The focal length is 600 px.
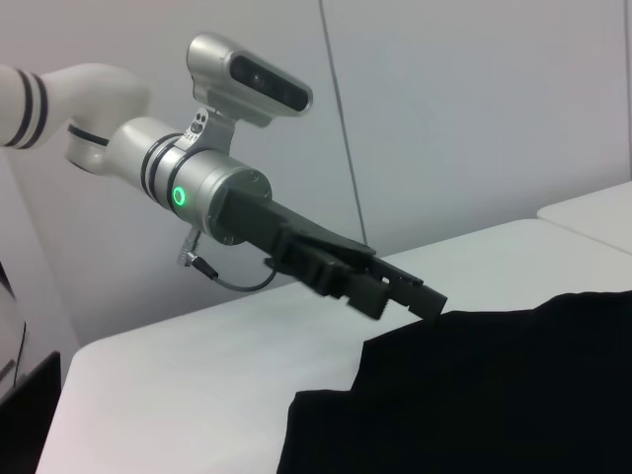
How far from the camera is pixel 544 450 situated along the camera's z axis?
0.376 m

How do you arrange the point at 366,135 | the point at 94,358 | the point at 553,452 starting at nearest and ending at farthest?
the point at 553,452 < the point at 94,358 < the point at 366,135

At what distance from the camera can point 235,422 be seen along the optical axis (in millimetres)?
490

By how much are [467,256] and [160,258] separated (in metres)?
0.399

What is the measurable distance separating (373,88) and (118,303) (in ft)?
1.457

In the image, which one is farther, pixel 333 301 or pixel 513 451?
pixel 333 301

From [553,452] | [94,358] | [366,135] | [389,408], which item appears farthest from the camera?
[366,135]

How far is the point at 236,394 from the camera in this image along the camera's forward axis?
530 mm

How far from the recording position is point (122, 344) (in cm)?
68.8

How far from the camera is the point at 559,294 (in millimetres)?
573

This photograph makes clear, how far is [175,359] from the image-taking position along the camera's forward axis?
24.43 inches

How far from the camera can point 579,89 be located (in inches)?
31.84

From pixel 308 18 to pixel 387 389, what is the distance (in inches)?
18.55

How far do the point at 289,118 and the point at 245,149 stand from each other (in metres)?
0.070

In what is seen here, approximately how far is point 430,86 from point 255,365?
43.2 centimetres

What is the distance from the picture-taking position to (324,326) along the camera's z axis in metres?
0.615

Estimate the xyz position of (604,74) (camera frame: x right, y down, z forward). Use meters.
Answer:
(0.378, -0.219, 0.807)

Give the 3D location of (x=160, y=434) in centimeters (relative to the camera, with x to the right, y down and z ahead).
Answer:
(-13.3, 16.2, 49.7)

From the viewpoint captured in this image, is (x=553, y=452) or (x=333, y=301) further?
(x=333, y=301)

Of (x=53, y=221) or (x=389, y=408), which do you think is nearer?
(x=389, y=408)

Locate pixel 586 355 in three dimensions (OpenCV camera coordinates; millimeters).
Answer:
(201, 89, 459)

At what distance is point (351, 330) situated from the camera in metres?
0.595

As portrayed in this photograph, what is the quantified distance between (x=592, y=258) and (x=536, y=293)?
9.7 cm
